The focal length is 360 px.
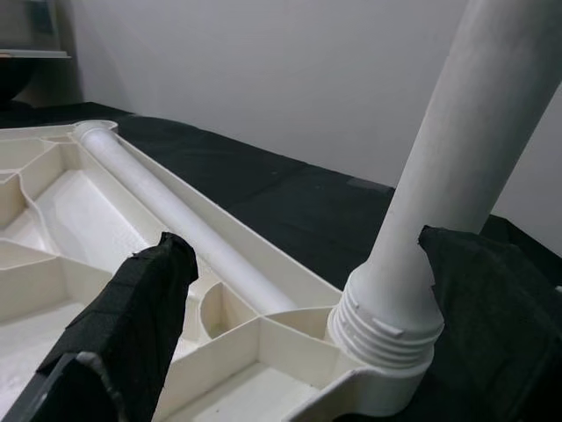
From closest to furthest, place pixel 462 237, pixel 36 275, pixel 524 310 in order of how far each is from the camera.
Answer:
pixel 524 310 < pixel 462 237 < pixel 36 275

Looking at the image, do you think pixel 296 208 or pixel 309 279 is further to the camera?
pixel 296 208

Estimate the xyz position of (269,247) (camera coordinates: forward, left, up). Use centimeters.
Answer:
(25.0, 1.0, -2.6)

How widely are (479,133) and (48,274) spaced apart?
24.2 cm

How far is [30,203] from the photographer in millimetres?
286

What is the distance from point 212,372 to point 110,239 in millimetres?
149

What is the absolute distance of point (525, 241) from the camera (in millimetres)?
453

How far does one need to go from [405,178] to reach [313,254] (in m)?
0.149

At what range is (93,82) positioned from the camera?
0.797m

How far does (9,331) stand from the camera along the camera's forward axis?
18.9 cm

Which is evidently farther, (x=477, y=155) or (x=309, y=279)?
(x=309, y=279)

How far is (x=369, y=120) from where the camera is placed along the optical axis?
525 mm

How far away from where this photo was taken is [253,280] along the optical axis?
23.2 cm

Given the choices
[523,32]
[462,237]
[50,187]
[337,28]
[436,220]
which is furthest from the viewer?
[337,28]

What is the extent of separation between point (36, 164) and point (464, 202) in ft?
1.252

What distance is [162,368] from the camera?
7.8cm

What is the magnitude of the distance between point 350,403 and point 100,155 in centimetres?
34.6

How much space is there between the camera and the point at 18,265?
0.715 feet

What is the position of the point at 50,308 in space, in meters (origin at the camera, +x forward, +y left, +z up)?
(0.209, 0.138, -0.058)

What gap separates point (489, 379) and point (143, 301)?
71 millimetres

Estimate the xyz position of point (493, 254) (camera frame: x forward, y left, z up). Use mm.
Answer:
(75, -44, -9)

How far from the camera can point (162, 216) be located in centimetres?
29.6

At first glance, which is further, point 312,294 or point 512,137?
point 312,294
